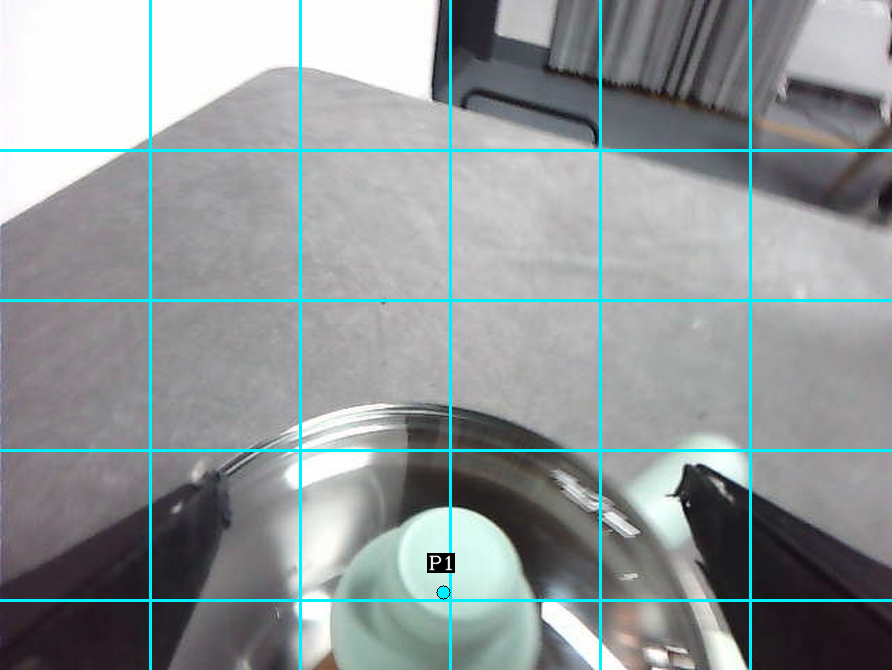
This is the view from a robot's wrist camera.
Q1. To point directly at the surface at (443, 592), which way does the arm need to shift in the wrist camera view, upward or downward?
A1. Down.

